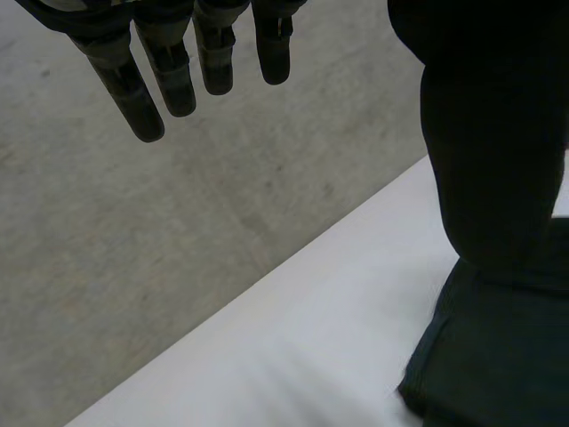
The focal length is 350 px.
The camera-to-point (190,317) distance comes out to 0.643 m.
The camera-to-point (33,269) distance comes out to 0.540 m.
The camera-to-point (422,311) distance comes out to 0.364 m.
